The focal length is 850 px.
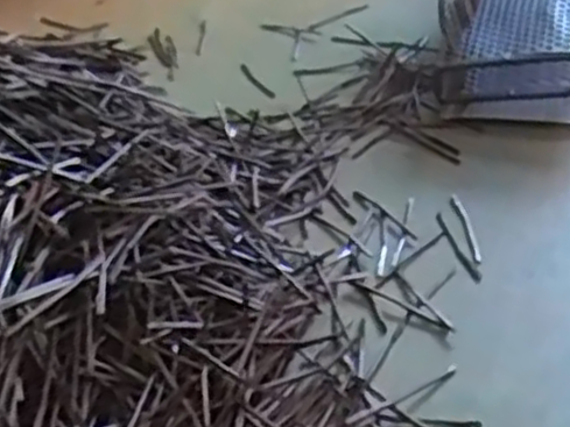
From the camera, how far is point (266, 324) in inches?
24.97

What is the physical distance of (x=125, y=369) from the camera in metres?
0.607

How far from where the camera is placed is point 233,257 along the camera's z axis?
26.94 inches

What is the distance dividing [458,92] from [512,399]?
38.6 cm

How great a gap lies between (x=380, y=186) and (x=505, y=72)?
0.183 m

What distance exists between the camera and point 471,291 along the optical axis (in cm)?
68.8

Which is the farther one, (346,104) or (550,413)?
(346,104)

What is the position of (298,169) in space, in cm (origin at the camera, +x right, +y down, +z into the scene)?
(1.5, -4.3, 83.7)

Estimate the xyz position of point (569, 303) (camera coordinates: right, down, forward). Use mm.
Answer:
(229, 73, 666)

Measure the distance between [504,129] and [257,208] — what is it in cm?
29.3

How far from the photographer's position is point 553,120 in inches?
33.89

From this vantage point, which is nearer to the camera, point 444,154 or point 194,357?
point 194,357

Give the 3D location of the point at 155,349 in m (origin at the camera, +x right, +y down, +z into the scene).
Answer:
(-0.088, 0.094, 0.612)

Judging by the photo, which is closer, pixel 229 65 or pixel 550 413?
pixel 550 413

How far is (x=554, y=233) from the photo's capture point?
0.724 metres

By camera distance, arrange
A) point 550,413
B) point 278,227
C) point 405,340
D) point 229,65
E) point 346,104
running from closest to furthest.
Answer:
point 550,413, point 405,340, point 278,227, point 346,104, point 229,65

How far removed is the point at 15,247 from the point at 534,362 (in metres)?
0.371

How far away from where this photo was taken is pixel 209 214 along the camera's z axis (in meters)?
0.722

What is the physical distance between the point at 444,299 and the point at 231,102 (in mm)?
445

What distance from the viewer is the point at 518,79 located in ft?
2.793

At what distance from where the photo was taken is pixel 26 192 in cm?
60.4

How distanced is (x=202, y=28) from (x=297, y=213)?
458 mm

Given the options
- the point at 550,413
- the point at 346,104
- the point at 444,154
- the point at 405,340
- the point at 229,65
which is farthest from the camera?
the point at 229,65
